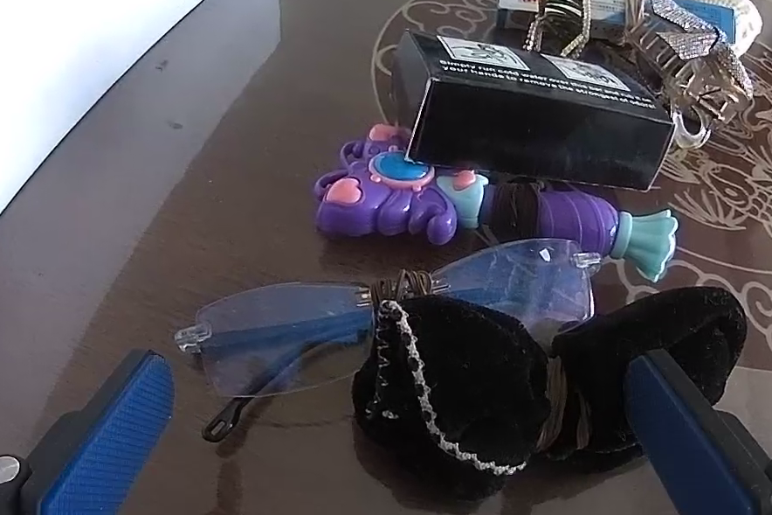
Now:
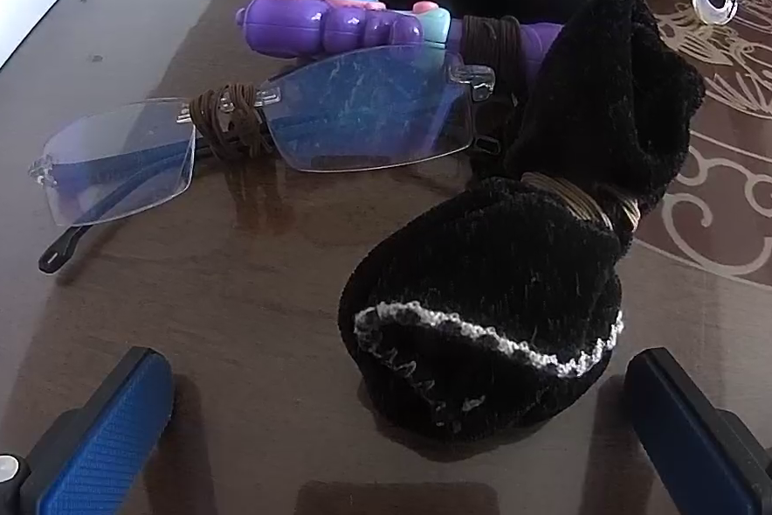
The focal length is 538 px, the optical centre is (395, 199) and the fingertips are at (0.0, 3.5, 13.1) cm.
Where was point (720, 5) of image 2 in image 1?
[696, 132]
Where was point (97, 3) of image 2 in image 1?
[168, 78]
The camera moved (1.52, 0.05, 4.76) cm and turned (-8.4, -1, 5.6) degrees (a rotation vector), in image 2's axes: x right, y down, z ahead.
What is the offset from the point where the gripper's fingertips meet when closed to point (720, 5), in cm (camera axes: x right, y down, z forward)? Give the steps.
In image 1: (696, 132)
Lens distortion: too large to triangulate
Estimated depth ≈ 19.9 cm
Right of the camera ≈ 14.7 cm
Down from the camera ≈ -8.8 cm
Offset = (right, down, depth) − fingertips = (14.7, -8.8, 19.9) − (0.0, 3.5, 13.1) = (14.7, -12.3, 6.8) cm
Between the fingers? no
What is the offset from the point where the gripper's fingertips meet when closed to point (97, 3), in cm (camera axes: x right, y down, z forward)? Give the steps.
In image 1: (168, 78)
Lens distortion: too large to triangulate
Estimated depth ≈ 22.6 cm
Right of the camera ≈ -14.9 cm
Down from the camera ≈ -9.8 cm
Offset = (right, down, depth) − fingertips = (-14.9, -9.8, 22.6) − (0.0, 3.5, 13.1) = (-14.9, -13.3, 9.5) cm
Between the fingers? no
